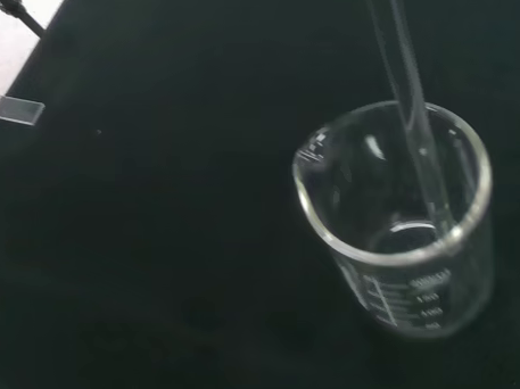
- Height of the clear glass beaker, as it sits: 3.9 inches.
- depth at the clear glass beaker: 11.9 inches.
